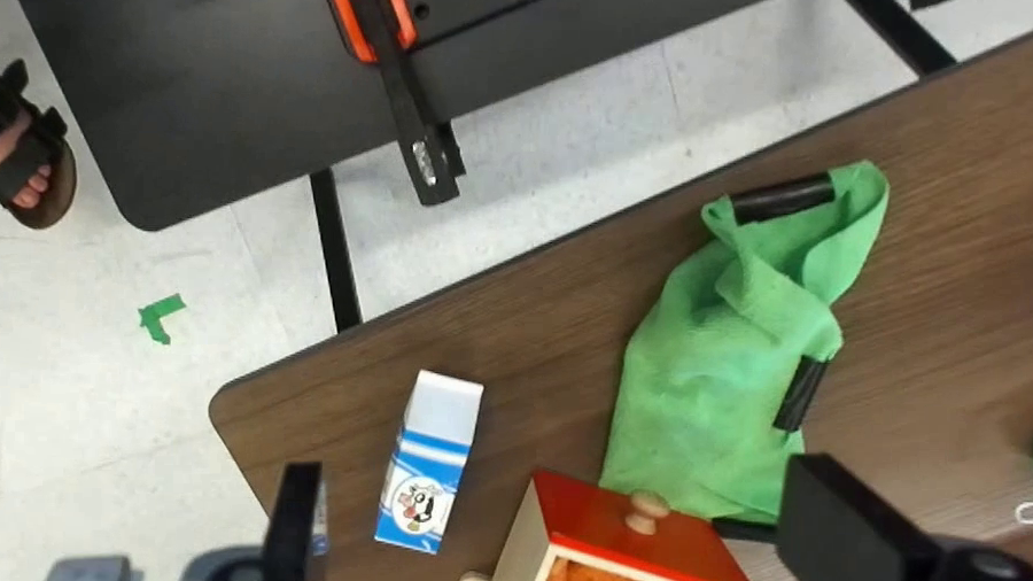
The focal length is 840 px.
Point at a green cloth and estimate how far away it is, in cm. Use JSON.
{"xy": [712, 364], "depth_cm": 45.4}
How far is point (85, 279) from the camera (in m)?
1.28
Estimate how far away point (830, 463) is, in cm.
15.1
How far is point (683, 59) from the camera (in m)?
1.08
